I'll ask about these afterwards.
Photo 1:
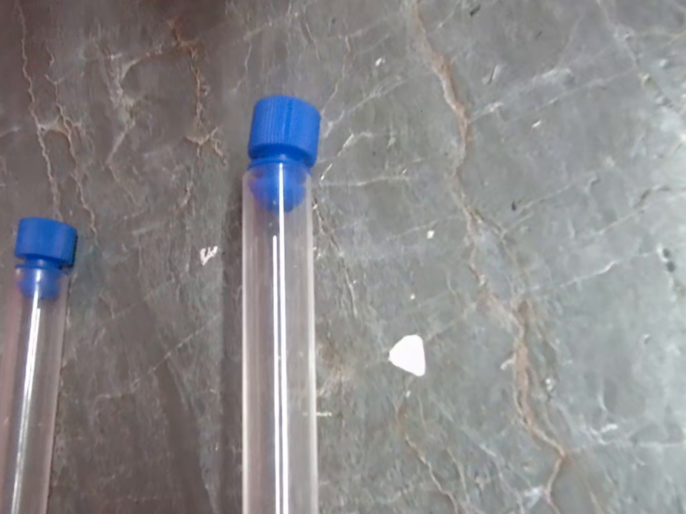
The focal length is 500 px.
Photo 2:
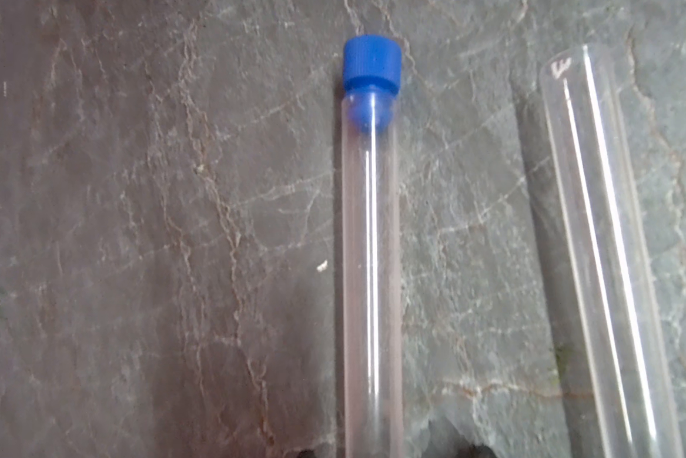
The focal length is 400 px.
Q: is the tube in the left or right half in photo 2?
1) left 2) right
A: 2
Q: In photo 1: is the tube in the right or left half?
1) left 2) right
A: 1
